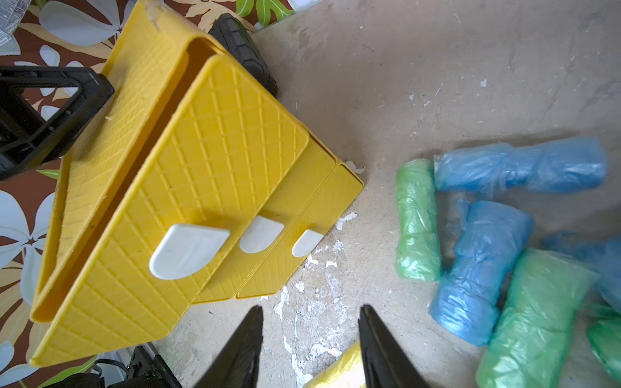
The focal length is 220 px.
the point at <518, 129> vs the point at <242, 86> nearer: The point at <242, 86>
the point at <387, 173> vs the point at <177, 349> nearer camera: The point at <387, 173>
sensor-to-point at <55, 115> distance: 15.7 cm
